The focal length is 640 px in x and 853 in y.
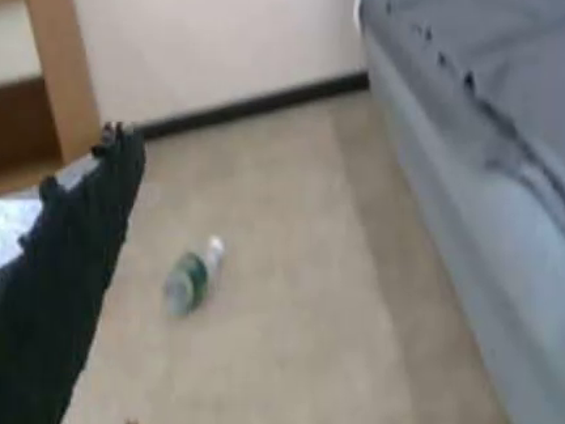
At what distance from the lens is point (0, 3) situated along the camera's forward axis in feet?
5.119

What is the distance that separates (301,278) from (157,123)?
92.9 centimetres

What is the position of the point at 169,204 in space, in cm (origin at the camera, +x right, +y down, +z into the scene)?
(-27.5, -1.6, 162.7)

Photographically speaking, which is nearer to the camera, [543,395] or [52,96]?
[543,395]

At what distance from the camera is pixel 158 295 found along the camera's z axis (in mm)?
1294

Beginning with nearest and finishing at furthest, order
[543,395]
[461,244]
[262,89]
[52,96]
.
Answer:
[543,395], [461,244], [52,96], [262,89]

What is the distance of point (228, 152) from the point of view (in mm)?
1815

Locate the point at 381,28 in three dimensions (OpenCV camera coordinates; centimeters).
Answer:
(20.6, -28.6, 128.8)

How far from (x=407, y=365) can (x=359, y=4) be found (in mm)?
805

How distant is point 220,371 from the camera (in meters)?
1.069

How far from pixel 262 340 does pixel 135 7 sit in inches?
42.73

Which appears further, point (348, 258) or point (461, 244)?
point (348, 258)

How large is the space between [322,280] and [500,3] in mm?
511

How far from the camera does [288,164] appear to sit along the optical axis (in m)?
1.662

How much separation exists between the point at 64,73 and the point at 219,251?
70.3 cm

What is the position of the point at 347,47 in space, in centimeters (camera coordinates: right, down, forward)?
(20.5, -38.5, 195.3)

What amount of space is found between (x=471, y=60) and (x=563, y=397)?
1.321ft

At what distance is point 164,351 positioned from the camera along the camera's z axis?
3.773ft

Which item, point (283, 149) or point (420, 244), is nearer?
point (420, 244)

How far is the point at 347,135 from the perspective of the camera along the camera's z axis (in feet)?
5.692

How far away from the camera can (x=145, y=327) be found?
121.5 cm

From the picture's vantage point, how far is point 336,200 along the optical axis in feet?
4.746

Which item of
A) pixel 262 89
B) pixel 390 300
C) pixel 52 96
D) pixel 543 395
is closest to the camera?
pixel 543 395
